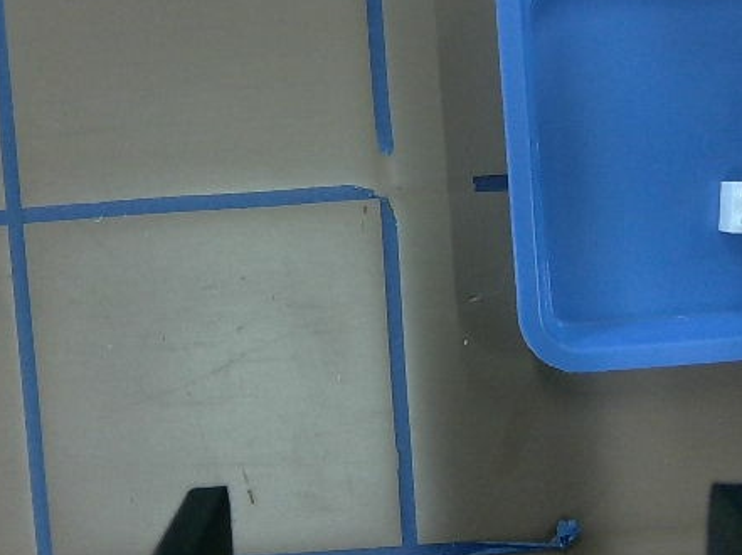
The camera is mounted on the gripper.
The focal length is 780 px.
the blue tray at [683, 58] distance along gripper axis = 35 centimetres.
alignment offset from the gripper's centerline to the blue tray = Right 16 centimetres; up 12 centimetres.
